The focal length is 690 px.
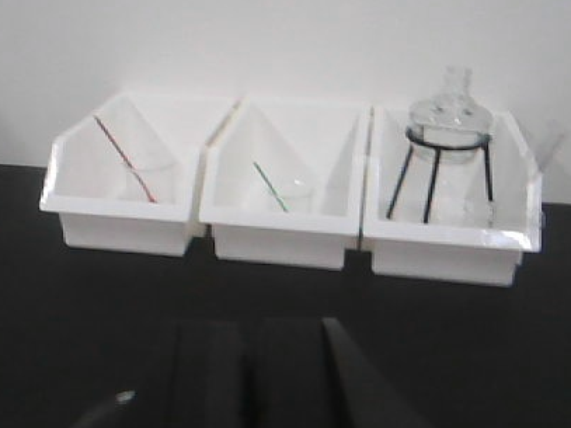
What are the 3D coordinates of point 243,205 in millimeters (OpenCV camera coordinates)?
(-46, -9, 757)

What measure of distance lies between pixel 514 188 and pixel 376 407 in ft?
2.042

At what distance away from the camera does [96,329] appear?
58.0 centimetres

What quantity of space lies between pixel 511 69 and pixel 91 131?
46.5cm

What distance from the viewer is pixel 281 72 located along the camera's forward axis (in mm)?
808

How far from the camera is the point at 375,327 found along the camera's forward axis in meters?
0.597

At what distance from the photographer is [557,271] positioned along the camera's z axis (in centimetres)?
69.8

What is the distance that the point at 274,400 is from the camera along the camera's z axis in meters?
0.094

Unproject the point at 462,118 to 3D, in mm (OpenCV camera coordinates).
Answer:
(165, -90, 655)

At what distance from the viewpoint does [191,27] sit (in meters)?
0.794

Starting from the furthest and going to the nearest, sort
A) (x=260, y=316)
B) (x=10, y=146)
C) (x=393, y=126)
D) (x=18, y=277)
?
(x=10, y=146), (x=393, y=126), (x=18, y=277), (x=260, y=316)

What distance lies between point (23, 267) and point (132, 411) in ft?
2.043

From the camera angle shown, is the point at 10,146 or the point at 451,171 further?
the point at 10,146

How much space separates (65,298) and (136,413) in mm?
564

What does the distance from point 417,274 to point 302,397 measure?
1.921 ft

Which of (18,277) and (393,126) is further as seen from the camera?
(393,126)

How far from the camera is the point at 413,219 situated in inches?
27.23

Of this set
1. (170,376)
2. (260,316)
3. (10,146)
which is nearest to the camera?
(170,376)

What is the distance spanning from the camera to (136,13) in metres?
0.795

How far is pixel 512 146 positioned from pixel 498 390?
27.6cm

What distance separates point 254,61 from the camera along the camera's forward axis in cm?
80.4

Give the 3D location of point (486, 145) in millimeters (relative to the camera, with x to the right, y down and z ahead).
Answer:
(188, -65, 661)

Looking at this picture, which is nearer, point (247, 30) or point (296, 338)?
point (296, 338)
